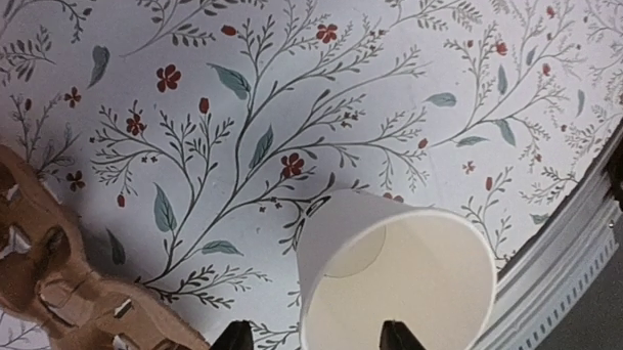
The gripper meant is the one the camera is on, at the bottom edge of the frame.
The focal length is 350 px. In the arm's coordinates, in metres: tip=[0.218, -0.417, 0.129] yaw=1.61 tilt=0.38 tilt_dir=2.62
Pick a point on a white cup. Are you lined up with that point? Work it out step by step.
White cup: pixel (379, 258)
Going straight down, the gripper lands at: (275, 216)
Gap right in the image ≈ 0.069 m
Gap up in the image ≈ -0.032 m
Image right, in the arm's axes = (cos(yaw), sin(yaw)) = (cos(1.61), sin(1.61)) = (-0.039, 0.999)
Image up, in the arm's axes = (-sin(yaw), cos(yaw)) = (-0.999, -0.039)
Move = gap right × image right + gap up × image up = 0.069 × (-0.039, 0.999) + (-0.032) × (-0.999, -0.039) = (0.029, 0.070) m
New position = tip + move = (0.218, -0.417) + (0.029, 0.070) = (0.247, -0.347) m
Distance to move = √(0.029² + 0.070²) = 0.076 m
Lined up (within 0.02 m)? 0.076 ≥ 0.02, so no
